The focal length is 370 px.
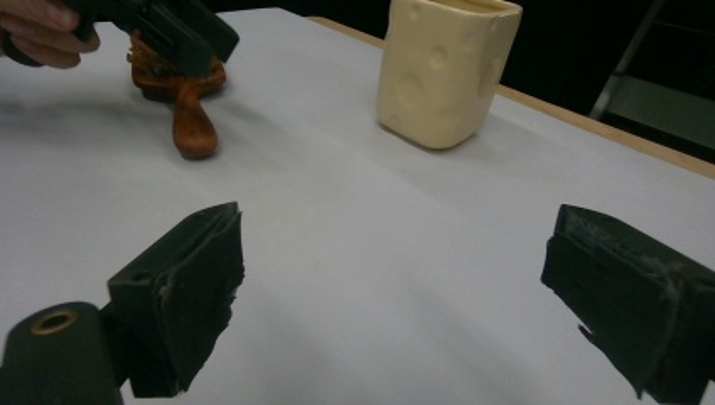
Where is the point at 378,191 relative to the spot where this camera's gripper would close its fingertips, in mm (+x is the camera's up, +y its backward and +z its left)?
(14, -152, -7)

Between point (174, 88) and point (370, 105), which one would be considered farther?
point (370, 105)

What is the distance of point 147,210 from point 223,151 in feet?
0.256

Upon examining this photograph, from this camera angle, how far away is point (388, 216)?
0.798 ft

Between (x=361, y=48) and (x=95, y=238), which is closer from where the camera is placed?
(x=95, y=238)

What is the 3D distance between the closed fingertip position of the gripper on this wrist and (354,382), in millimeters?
84

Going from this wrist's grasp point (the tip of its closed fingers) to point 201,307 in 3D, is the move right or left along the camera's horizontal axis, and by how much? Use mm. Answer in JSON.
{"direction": "left", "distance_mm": 40}

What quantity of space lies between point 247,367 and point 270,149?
17.7 cm

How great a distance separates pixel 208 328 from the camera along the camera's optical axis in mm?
75

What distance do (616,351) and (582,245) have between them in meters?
0.021

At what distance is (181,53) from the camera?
226 mm

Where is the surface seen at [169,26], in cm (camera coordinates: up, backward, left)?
(10.4, -21.6, 11.1)

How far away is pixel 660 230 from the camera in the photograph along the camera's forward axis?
10.42 inches

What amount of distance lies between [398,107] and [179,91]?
189 mm

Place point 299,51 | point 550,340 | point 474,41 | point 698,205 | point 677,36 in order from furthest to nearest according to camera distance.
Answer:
point 677,36 → point 299,51 → point 698,205 → point 474,41 → point 550,340

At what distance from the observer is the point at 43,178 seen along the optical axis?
0.236m

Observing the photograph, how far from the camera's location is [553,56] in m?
1.466

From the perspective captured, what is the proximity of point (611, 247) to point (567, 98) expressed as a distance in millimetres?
1742

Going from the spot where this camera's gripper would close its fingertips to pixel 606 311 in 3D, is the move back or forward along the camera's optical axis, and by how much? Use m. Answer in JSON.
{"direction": "back", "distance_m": 0.041}

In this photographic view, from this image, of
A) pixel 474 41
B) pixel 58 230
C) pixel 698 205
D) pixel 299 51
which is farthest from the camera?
pixel 299 51

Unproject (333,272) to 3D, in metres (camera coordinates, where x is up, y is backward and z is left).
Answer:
(-0.039, -0.202, 0.013)

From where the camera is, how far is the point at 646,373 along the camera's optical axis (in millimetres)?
62

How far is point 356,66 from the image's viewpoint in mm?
463

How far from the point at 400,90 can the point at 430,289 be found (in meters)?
0.172

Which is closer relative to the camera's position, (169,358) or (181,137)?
(169,358)

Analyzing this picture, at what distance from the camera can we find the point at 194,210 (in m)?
0.226

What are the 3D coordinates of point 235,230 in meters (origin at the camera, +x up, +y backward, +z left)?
(-0.007, -0.086, 0.028)
